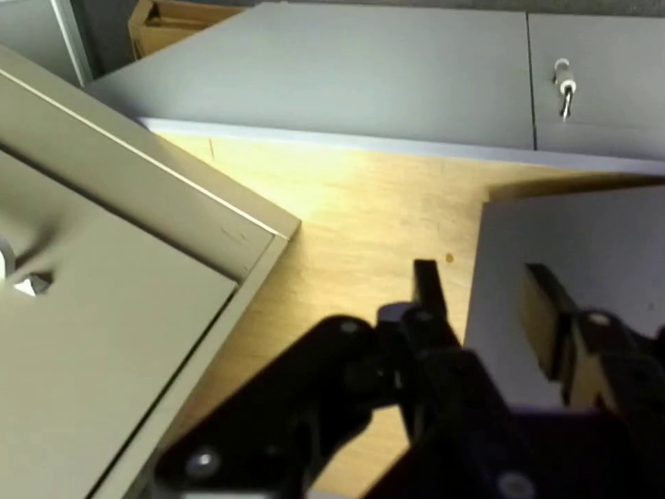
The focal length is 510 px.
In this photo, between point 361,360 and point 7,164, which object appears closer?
point 361,360

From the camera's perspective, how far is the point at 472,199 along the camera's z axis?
475 mm

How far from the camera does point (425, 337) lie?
0.382 feet

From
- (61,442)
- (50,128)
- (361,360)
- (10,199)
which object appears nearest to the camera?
(361,360)

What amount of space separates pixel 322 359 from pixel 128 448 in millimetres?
271

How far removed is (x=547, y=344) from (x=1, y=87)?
527mm

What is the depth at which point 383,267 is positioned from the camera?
557 mm

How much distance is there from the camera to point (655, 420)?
0.080 meters

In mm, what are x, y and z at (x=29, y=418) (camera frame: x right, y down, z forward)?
(-177, 100, 315)

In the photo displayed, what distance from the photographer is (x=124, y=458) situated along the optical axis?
32.3cm

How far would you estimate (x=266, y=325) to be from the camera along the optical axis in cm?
67.5

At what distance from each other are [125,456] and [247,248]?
21.4 cm

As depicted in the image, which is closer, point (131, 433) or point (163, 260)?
point (131, 433)

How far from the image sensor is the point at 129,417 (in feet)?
1.106

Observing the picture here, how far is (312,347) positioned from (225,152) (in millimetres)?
448

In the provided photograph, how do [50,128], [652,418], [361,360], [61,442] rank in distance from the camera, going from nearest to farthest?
[652,418] → [361,360] → [61,442] → [50,128]

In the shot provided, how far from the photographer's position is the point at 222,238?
0.483m

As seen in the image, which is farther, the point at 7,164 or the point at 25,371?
the point at 7,164

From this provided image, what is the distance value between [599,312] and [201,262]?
1.231ft

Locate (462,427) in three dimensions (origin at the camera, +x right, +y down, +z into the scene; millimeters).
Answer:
(21, 29, 80)

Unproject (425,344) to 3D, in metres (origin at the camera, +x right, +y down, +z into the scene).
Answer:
(0.021, 0.021, 0.112)

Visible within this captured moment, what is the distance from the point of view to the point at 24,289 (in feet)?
1.186

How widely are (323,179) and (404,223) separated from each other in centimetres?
9.3
